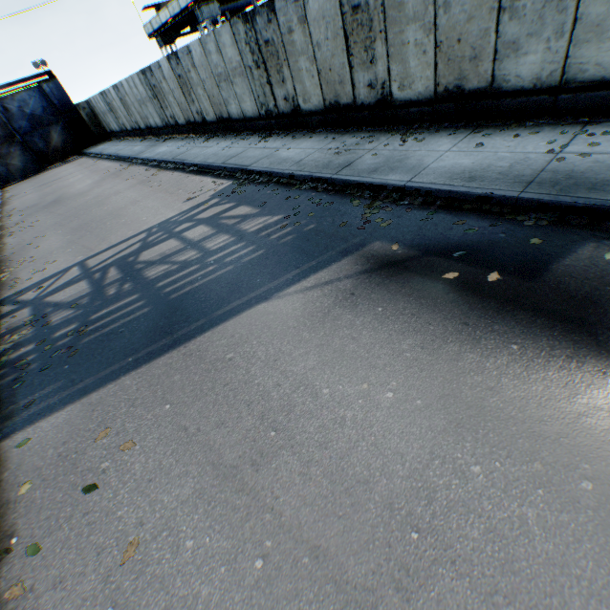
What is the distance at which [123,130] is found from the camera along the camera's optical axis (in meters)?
26.1

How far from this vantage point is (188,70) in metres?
13.7

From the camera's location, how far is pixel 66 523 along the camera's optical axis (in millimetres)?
2913

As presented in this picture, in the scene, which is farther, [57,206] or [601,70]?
[57,206]

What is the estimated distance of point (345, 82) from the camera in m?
8.57

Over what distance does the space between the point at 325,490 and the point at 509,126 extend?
24.3ft

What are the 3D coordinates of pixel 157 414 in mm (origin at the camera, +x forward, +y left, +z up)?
(3573, 1725, -1281)

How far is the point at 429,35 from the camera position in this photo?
6512 millimetres

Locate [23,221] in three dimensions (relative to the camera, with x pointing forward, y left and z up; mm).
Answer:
(13903, 12789, 3790)

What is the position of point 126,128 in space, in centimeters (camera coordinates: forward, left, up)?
(2520, 1468, 1450)

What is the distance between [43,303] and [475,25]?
34.6 feet

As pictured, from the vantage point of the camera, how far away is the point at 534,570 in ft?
6.13

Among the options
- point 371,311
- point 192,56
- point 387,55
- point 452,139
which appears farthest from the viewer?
point 192,56

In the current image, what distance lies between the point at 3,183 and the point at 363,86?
115 feet

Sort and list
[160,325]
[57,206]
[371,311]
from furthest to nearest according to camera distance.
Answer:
[57,206]
[160,325]
[371,311]

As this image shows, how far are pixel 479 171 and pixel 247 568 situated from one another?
6197 millimetres

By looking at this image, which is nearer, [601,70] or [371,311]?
[371,311]

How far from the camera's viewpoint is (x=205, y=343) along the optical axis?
4.25 metres

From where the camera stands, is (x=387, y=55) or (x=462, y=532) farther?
(x=387, y=55)

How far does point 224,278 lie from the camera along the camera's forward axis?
5.38m

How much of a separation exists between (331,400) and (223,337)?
1.88m

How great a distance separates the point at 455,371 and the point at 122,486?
346 centimetres

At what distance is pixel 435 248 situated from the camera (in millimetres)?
4383
